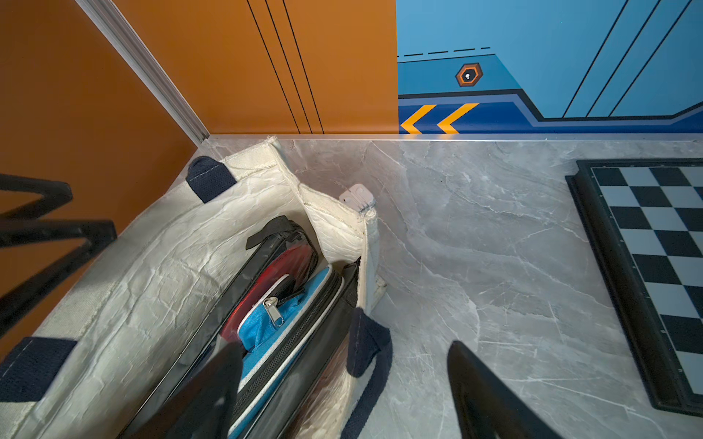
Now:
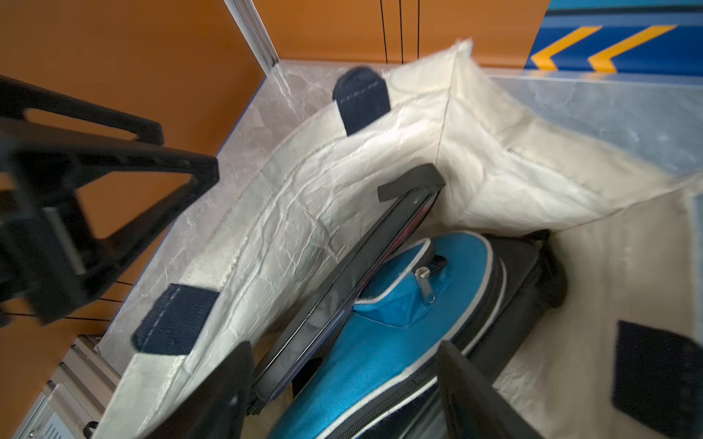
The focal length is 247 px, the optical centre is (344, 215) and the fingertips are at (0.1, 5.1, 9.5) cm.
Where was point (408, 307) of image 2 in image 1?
[258, 331]
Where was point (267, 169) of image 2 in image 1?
[127, 236]
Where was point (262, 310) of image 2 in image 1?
[135, 358]
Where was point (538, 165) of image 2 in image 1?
[322, 212]
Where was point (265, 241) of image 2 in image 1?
[133, 294]
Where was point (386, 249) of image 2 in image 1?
[249, 287]
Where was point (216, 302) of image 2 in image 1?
[73, 350]
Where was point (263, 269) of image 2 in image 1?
[133, 318]
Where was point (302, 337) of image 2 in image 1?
[173, 377]
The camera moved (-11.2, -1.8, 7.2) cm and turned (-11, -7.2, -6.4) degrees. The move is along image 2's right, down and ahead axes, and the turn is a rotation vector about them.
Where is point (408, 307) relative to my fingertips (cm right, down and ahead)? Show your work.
In image 1: (258, 331)
Lens distortion: small
Without the rotation = (258, 331) rotated by (11, 7.2, 6.4) degrees = (287, 267)
Disparity in x = 287 - 408 = -121 px
Pixels from centre = 287 - 344 = -57 px
Depth = (focal length * move right - pixels from centre * move ahead) / disparity = (247 * (-11.2) - (-57) * 7.2) / (-121) = (-2766.4 - (-410.4)) / (-121) = -2356 / (-121) = 19.5 cm
Right of the camera: about 5.1 cm
Down from the camera: about 6.8 cm
Offset = (right, down, depth) - fingertips = (5.1, 6.8, 19.5) - (0.1, 5.1, 9.5) = (5.0, 1.7, 10.0) cm
If I closed now, would that point be between the fingertips? no
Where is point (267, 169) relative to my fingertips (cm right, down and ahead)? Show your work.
In image 1: (127, 236)
Lens distortion: small
Without the rotation = (127, 236) rotated by (11, 7.2, 6.4) degrees = (176, 168)
Disparity in x = 176 - 267 = -91 px
Pixels from centre = 176 - 344 = -168 px
Depth = (focal length * move right - pixels from centre * move ahead) / disparity = (247 * (-11.2) - (-168) * 7.2) / (-91) = (-2766.4 - (-1209.6)) / (-91) = -1556.8 / (-91) = 17.1 cm
Right of the camera: about -5.3 cm
Down from the camera: about -2.9 cm
Offset = (right, down, depth) - fingertips = (-5.3, -2.9, 17.1) - (0.1, 5.1, 9.5) = (-5.4, -8.0, 7.6) cm
If I closed now, would that point be between the fingertips? no
